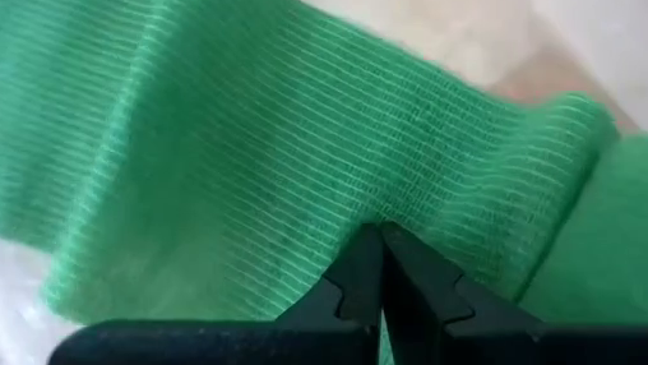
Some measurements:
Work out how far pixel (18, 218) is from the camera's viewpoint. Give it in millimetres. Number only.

117

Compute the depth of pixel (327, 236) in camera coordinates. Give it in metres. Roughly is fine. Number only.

0.11

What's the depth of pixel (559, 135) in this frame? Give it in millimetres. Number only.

98

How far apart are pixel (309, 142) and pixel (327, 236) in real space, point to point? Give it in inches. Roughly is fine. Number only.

1

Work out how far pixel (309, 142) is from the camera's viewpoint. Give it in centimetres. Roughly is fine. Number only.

11

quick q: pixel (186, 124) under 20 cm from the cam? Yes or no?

yes

